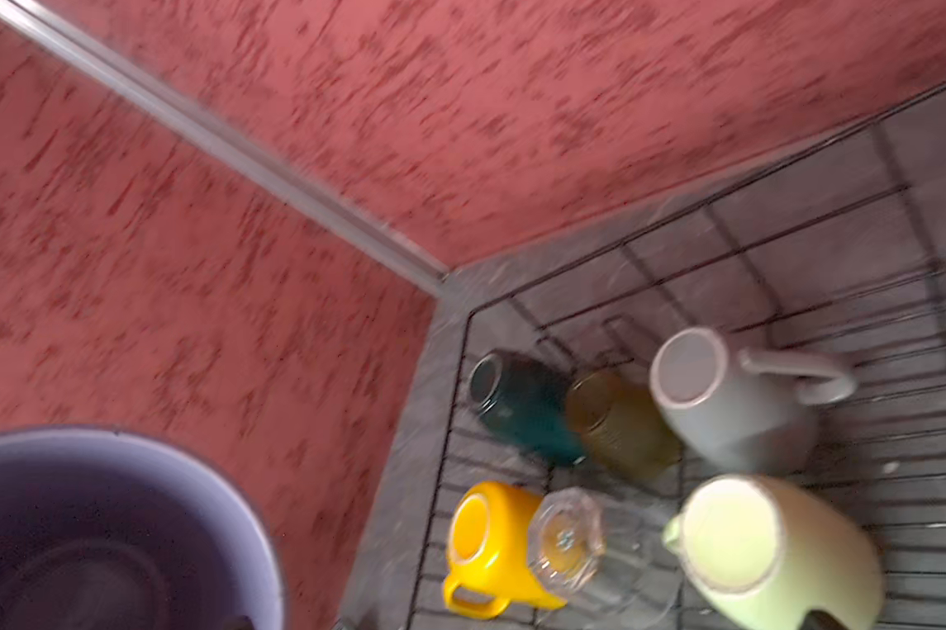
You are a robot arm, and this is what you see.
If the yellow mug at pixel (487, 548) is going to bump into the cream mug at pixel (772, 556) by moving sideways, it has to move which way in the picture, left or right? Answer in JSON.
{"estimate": "right"}

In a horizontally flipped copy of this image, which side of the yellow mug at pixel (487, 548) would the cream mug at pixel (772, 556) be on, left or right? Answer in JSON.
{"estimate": "left"}

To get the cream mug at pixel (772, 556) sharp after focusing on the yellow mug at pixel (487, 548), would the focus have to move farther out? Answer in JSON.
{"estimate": "no"}

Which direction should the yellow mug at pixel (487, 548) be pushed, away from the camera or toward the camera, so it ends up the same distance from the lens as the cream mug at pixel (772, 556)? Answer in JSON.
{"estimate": "toward the camera"}

